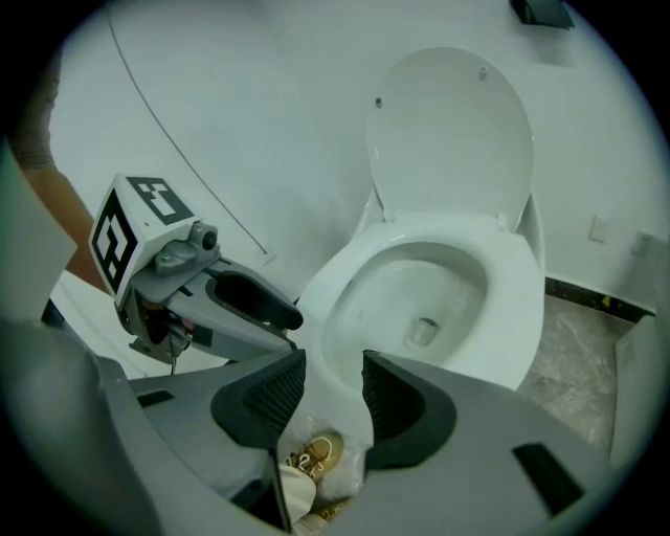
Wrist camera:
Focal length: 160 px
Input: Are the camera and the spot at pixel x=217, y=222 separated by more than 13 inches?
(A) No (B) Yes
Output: (B) Yes
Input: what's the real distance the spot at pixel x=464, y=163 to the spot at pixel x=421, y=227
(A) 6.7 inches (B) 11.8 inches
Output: (A) 6.7 inches
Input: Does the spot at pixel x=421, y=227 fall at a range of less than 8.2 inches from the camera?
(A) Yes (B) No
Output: (B) No
